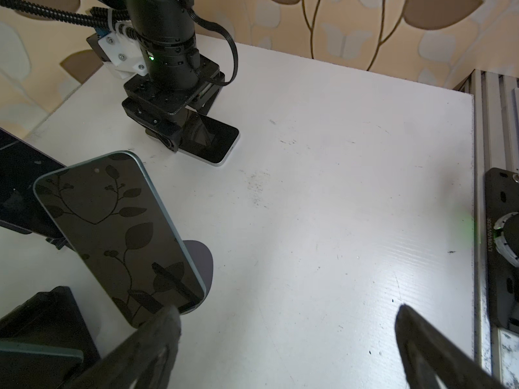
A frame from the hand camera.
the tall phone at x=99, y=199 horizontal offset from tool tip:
Left by 14.3cm.
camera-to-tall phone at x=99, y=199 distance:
16.6cm.
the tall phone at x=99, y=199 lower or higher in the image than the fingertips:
Higher.
